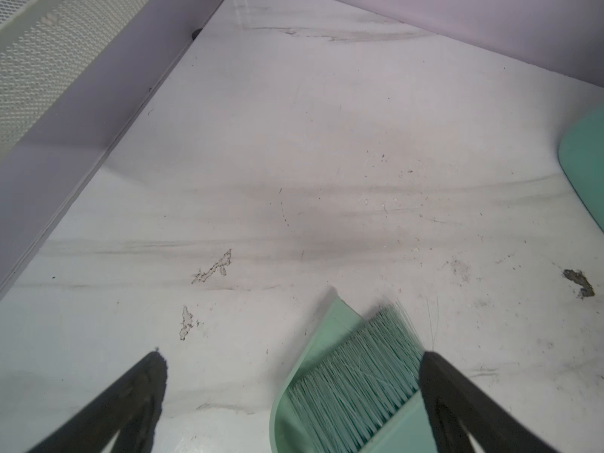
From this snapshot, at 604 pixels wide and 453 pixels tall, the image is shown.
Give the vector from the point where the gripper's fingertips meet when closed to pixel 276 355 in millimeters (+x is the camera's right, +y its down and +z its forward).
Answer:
(-20, 61, 141)

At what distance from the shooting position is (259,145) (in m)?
0.305

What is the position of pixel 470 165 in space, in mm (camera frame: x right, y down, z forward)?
(200, -68, 308)

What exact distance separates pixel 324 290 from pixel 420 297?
96 mm

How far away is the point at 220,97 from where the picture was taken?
325 millimetres

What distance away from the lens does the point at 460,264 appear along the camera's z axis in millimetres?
270

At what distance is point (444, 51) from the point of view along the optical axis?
0.365 meters

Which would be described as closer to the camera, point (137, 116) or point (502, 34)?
point (137, 116)

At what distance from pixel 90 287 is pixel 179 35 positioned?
328mm

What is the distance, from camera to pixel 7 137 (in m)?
0.137

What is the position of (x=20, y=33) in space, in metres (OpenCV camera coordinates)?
(-0.122, -0.078, 0.105)

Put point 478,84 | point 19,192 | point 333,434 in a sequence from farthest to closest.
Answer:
point 478,84 → point 19,192 → point 333,434

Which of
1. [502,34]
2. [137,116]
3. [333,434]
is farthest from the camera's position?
[502,34]

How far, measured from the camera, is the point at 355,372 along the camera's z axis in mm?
234

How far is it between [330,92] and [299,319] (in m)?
0.267

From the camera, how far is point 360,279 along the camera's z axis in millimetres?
261

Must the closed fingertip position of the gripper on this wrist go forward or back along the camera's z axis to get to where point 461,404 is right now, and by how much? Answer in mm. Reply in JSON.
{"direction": "back", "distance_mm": 20}

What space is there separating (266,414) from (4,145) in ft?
0.828

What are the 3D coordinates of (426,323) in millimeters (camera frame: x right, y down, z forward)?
(120, 88, 250)

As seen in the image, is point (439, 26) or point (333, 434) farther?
point (439, 26)

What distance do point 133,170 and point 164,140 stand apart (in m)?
0.049

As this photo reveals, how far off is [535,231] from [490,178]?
0.070m

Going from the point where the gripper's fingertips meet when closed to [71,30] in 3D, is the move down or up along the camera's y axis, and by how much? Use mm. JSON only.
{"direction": "up", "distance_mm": 151}

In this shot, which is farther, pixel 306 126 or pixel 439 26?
pixel 439 26

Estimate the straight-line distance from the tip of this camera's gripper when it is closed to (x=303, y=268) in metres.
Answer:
0.168

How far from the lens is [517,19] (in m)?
0.364

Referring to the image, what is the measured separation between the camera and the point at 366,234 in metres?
0.276
